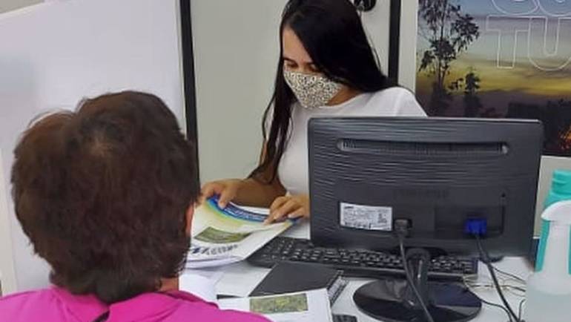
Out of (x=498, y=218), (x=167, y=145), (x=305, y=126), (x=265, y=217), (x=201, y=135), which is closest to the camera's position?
(x=167, y=145)

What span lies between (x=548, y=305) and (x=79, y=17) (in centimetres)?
102

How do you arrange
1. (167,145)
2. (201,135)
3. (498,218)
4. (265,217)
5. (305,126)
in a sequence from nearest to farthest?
(167,145)
(498,218)
(265,217)
(305,126)
(201,135)

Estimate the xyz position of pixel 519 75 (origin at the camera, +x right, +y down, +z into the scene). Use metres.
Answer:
(0.83, -0.30, 2.63)

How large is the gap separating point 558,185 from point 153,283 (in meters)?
0.90

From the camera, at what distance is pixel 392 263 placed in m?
1.58

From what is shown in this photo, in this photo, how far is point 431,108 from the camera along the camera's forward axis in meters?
2.80

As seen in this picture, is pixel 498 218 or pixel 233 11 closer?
pixel 498 218

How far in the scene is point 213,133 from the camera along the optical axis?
10.3ft

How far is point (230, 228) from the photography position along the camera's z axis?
5.82 feet

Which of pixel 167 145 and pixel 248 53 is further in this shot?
pixel 248 53

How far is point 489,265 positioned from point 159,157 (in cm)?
76

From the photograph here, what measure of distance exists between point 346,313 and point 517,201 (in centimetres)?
38

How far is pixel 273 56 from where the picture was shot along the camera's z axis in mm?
2961

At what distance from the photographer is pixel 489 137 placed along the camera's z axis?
1.33 m

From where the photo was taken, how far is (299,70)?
2037 mm

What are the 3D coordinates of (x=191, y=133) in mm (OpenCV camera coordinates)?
(-386, -111, 3068)

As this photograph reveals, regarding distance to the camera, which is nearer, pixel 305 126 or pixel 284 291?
pixel 284 291

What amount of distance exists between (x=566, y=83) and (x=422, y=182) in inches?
57.6

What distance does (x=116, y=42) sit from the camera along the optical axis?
159cm

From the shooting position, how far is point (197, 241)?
169 cm

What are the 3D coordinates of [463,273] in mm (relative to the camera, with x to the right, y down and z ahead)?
(371, 234, 1550)

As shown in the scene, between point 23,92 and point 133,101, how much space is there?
42 cm
